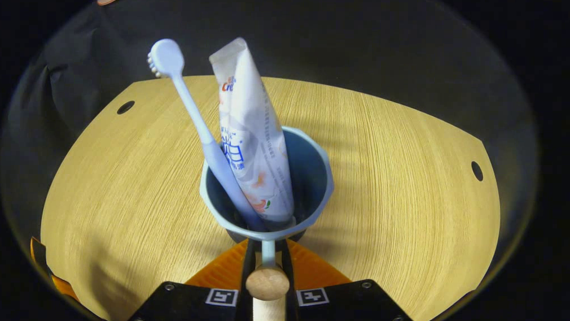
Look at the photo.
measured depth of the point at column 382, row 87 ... 33.2cm
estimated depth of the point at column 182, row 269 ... 15.2cm
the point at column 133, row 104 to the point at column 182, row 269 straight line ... 44.9cm
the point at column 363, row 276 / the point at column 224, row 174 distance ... 21.1cm
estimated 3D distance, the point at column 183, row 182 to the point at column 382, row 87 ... 43.3cm
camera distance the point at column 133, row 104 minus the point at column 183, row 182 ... 10.5cm
